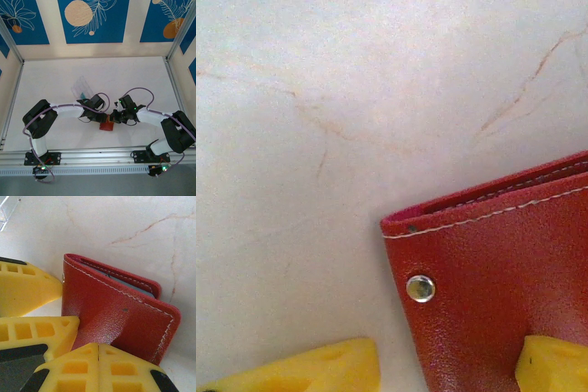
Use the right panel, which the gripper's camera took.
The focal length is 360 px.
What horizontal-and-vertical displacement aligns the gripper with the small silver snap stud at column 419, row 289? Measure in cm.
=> 0.6cm to the left, then 2.3cm up
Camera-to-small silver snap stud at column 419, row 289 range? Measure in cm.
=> 8.0cm
